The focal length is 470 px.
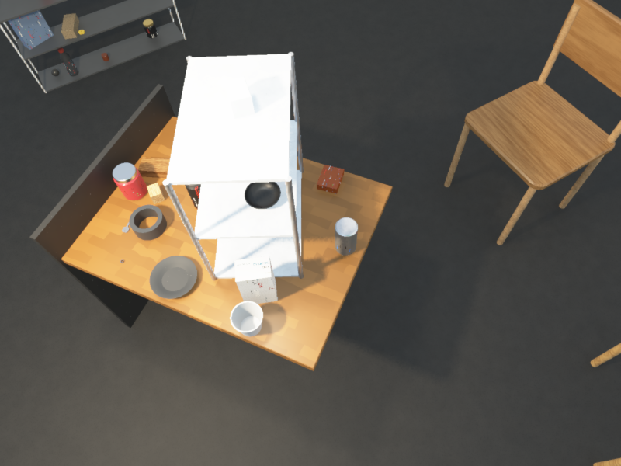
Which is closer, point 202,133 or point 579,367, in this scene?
point 202,133

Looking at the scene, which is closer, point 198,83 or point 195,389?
point 198,83

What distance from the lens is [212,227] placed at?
1241mm

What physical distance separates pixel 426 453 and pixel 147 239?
124.6 cm

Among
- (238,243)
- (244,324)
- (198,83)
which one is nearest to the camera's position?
(198,83)

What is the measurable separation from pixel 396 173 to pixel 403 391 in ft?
3.483

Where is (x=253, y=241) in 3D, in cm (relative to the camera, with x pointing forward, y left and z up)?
(148.9, 17.9, -2.8)

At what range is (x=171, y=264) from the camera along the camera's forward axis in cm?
146.0

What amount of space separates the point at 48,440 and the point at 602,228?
2500 millimetres

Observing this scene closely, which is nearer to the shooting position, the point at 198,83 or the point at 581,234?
the point at 198,83

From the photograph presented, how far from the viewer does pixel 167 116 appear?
1762mm

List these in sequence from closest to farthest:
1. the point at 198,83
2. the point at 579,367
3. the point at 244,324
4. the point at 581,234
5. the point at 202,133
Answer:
1. the point at 202,133
2. the point at 198,83
3. the point at 244,324
4. the point at 579,367
5. the point at 581,234

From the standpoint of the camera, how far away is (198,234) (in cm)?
123.1

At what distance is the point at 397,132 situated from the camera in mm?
2521

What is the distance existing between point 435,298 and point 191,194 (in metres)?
1.135

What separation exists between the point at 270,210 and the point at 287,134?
0.825 ft

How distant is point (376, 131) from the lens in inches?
99.60

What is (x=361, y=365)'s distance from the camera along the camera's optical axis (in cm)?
190.1

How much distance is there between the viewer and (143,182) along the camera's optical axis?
5.210 ft

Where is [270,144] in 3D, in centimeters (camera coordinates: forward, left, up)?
(106.6, 9.0, 20.0)

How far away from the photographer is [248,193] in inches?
50.20

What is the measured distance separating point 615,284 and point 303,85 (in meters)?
1.863

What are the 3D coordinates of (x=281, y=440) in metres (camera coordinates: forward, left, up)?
(1.771, 0.109, -0.775)
